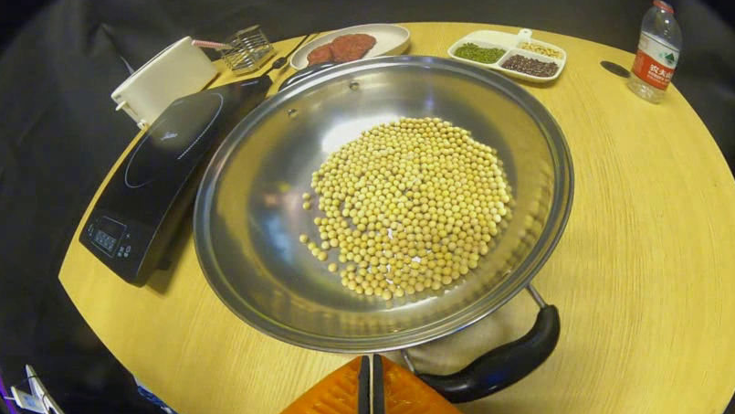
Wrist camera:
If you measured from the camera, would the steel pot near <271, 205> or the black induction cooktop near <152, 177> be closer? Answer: steel pot
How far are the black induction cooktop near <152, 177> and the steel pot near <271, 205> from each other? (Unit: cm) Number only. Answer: 21.9
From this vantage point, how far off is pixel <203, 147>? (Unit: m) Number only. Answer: 0.313
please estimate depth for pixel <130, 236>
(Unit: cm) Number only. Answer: 26.0
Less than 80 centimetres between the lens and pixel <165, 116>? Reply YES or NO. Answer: YES.
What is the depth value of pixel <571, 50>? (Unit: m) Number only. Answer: 0.352
